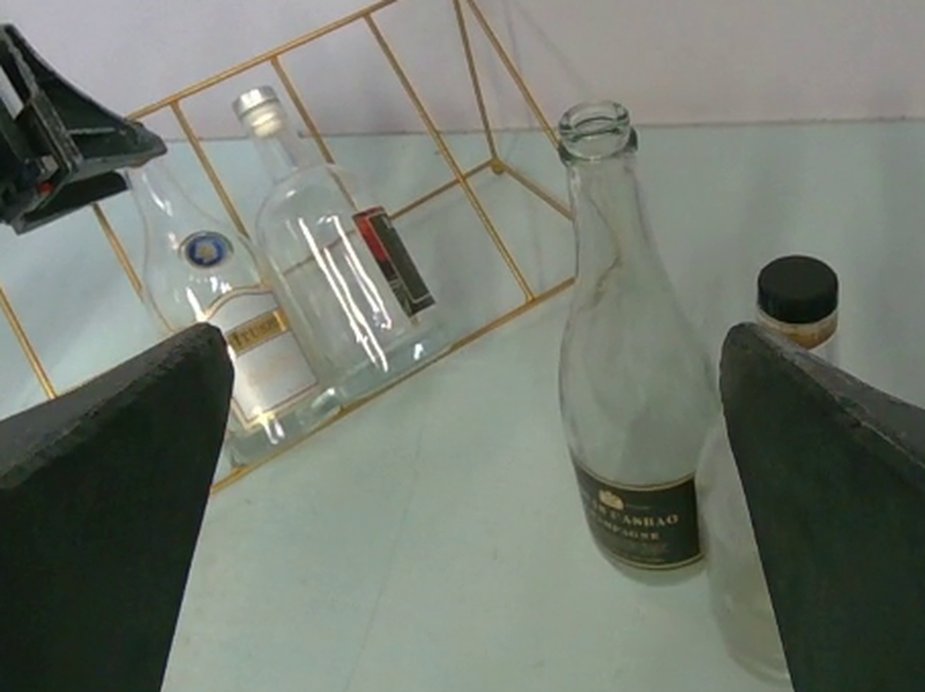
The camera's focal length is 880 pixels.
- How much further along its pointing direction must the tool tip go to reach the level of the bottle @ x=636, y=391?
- about 5.1 inches
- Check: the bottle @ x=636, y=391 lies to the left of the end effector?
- nope
